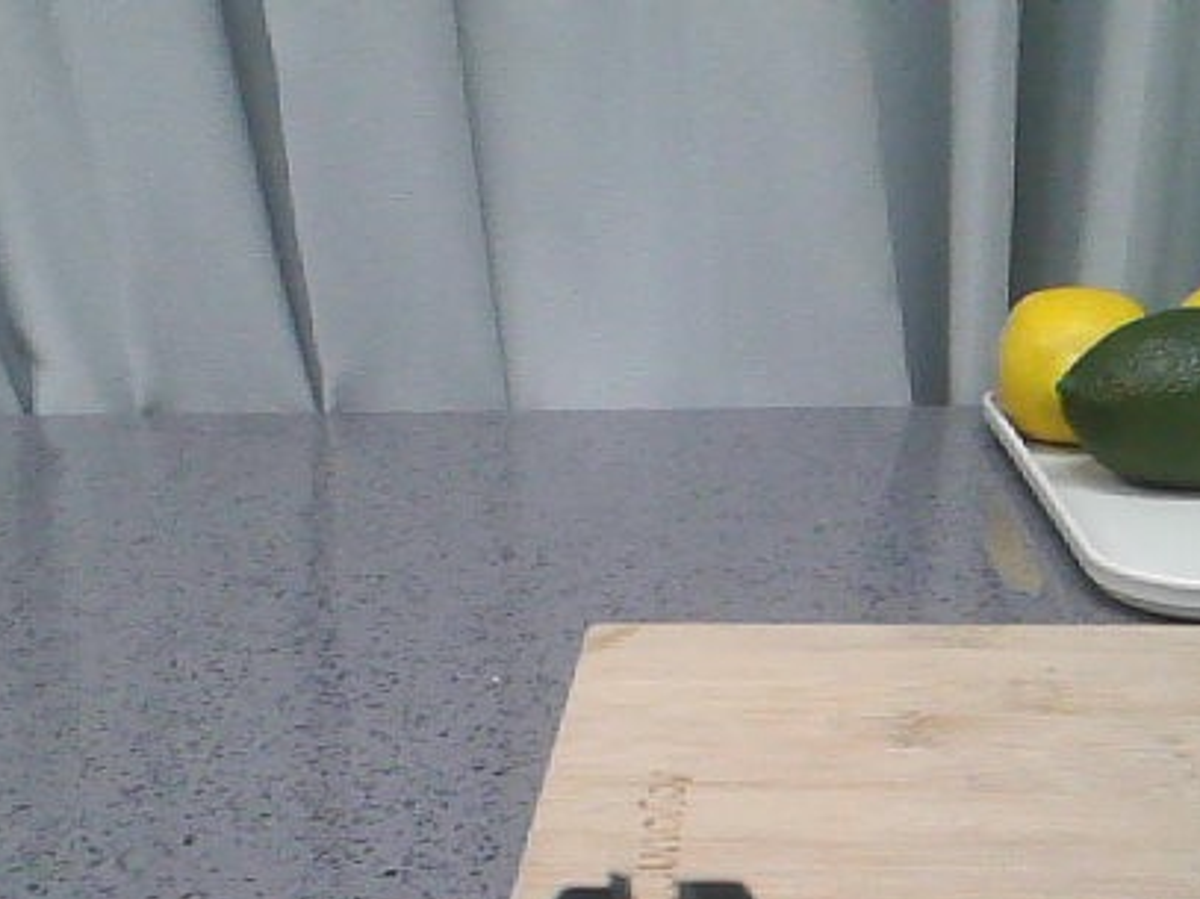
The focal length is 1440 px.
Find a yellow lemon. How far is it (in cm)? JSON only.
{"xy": [1051, 325], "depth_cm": 57.5}
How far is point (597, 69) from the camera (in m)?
0.630
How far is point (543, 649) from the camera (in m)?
0.415
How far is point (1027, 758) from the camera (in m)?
0.309
